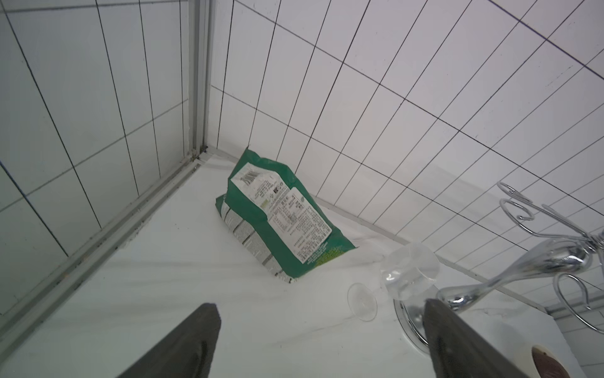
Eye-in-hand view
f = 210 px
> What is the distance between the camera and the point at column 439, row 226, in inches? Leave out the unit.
22.1
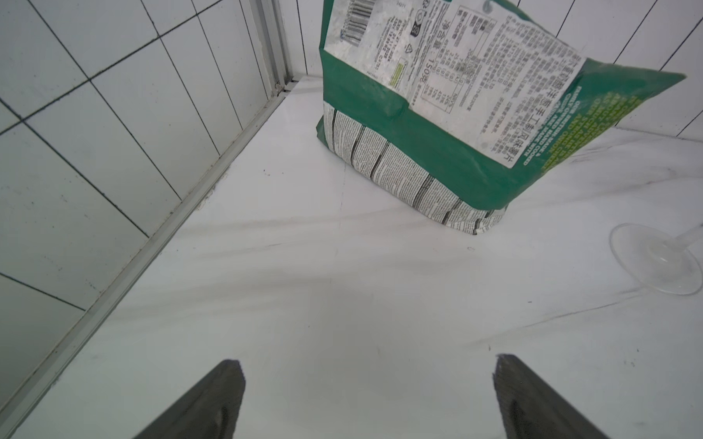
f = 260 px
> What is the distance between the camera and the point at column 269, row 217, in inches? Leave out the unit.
9.8
